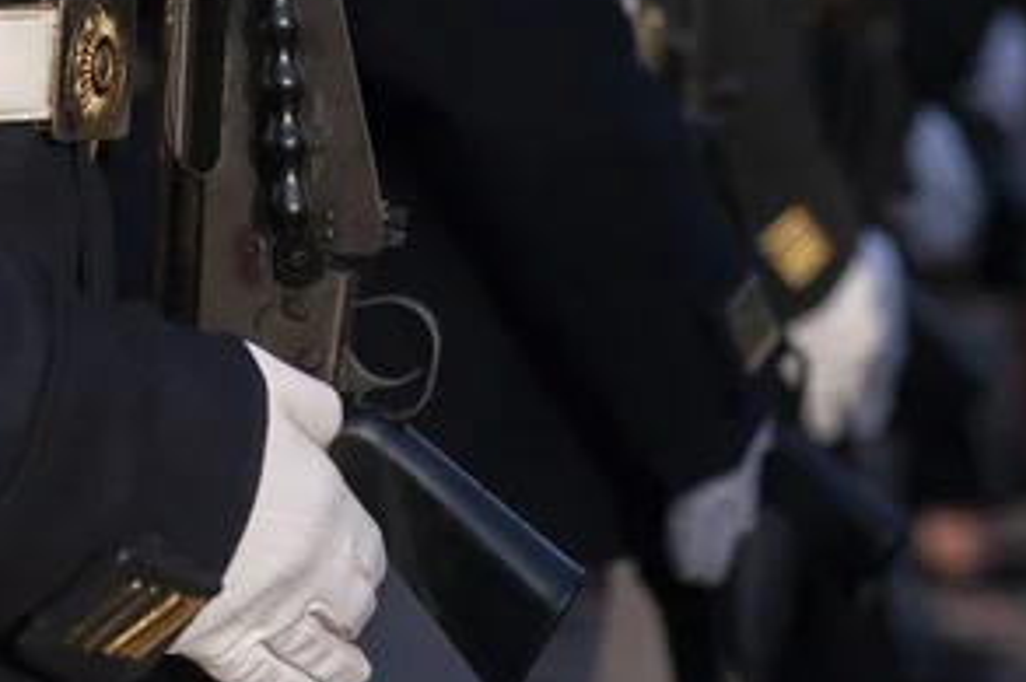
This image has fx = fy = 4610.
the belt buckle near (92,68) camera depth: 180cm
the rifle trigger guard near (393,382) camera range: 191cm
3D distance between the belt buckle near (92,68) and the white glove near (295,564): 22cm
